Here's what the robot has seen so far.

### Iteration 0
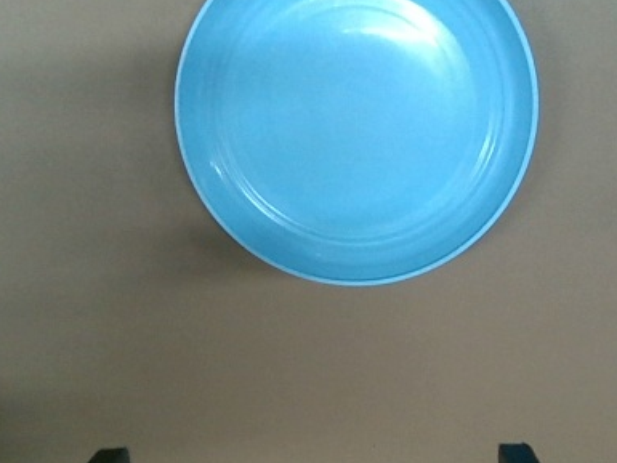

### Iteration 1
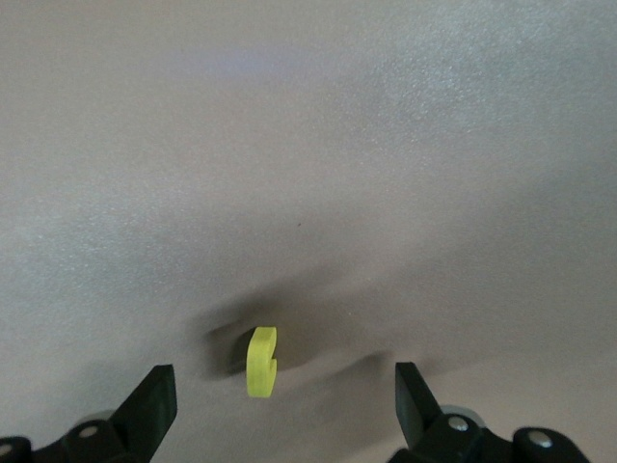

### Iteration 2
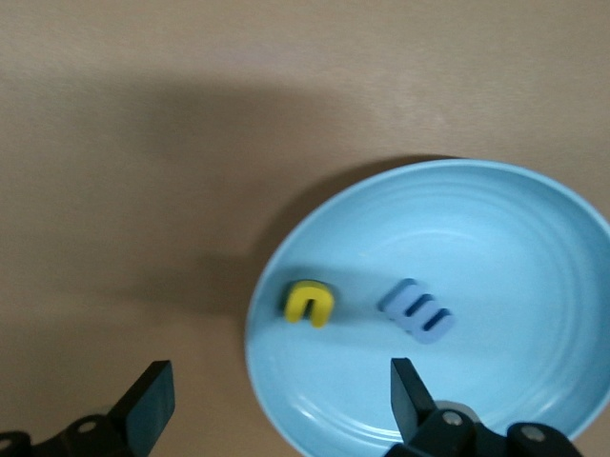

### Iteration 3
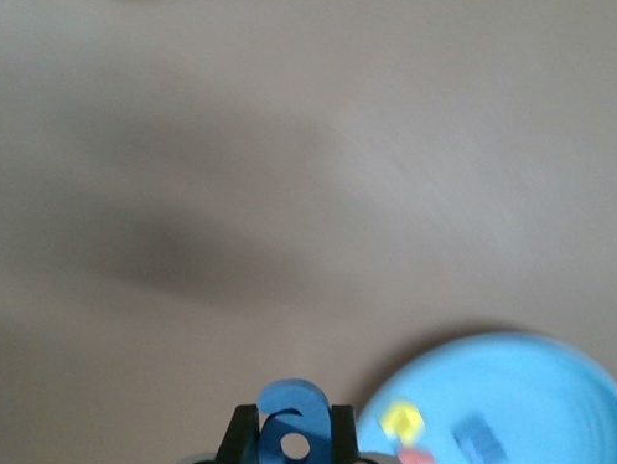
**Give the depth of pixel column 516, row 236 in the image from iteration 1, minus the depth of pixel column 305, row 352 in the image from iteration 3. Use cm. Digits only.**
-16.0

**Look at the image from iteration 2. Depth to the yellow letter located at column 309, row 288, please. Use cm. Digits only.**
19.4

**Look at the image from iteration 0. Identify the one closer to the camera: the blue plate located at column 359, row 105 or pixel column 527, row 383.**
blue plate located at column 359, row 105

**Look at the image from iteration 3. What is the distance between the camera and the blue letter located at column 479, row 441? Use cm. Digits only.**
31.2

